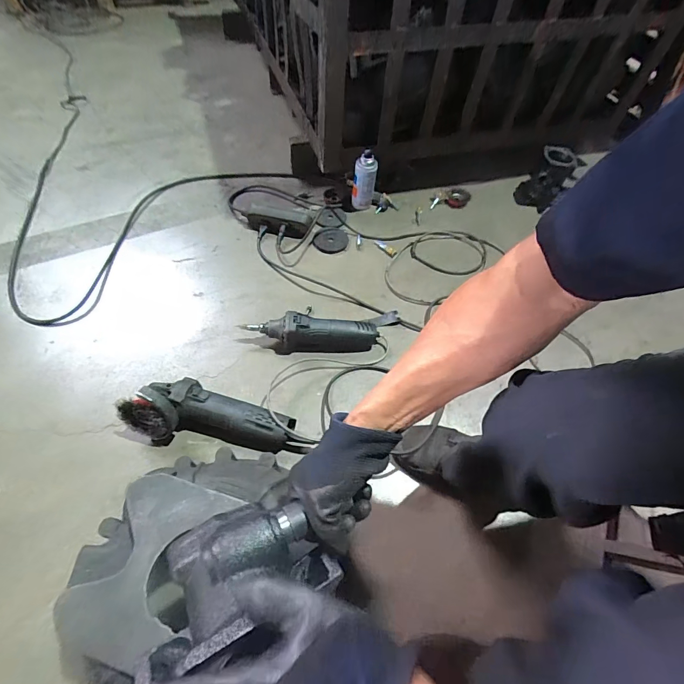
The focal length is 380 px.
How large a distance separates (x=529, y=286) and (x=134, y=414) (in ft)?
2.07

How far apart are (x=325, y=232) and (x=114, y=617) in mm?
865

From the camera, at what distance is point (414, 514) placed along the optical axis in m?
0.63

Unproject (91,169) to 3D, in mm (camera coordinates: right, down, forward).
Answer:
(-774, -535, 1162)

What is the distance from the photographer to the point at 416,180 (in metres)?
1.19

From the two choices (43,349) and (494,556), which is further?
(43,349)

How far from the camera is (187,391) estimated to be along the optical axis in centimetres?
66.4

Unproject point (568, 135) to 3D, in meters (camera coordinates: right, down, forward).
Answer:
(0.729, -0.665, 1.208)

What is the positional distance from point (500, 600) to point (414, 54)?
106.8 cm

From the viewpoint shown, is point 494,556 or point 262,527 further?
point 494,556

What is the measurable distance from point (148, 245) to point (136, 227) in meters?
0.10

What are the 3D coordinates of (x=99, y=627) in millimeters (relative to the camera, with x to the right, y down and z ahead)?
(-248, 293, 385)

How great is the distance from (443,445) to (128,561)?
0.48 meters

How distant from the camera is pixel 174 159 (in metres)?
1.16

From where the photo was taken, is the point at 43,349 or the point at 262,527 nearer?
the point at 262,527

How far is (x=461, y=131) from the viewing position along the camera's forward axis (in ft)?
3.57

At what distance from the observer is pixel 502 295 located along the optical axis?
1.008ft

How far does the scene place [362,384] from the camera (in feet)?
2.52

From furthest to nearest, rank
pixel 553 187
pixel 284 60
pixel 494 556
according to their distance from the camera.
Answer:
pixel 284 60
pixel 553 187
pixel 494 556

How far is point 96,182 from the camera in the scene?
1.11m

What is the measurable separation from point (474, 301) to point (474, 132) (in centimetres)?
102.7

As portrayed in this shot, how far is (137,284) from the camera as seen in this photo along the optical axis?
88.1cm

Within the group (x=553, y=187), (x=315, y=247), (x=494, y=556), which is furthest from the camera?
(x=553, y=187)
